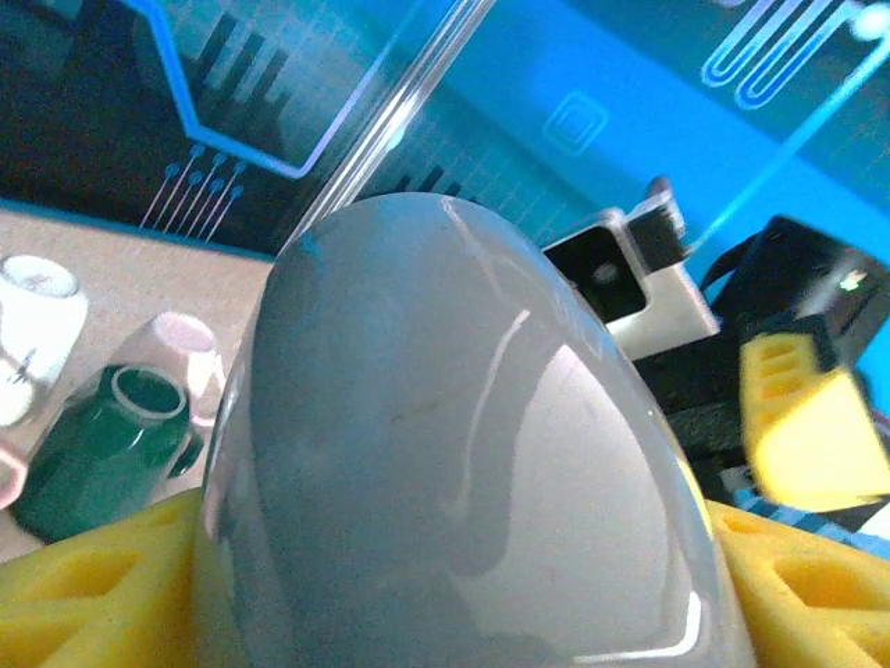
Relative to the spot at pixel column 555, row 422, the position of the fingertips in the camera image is lower.
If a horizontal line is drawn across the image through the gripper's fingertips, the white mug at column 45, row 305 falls above it.
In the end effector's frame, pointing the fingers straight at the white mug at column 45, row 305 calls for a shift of 27.0 centimetres left and 7.1 centimetres down.
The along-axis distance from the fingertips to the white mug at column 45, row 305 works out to 25.0 centimetres.
